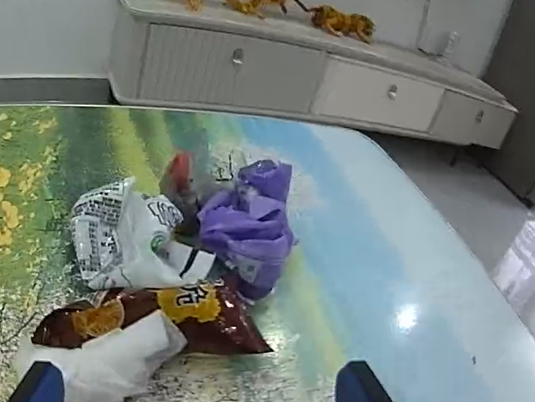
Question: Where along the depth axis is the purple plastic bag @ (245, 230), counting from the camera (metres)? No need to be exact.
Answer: 0.23

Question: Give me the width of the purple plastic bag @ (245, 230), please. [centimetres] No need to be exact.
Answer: 5

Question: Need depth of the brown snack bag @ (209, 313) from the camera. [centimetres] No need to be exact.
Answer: 21

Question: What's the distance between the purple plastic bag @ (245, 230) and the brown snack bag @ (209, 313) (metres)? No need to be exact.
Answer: 0.05

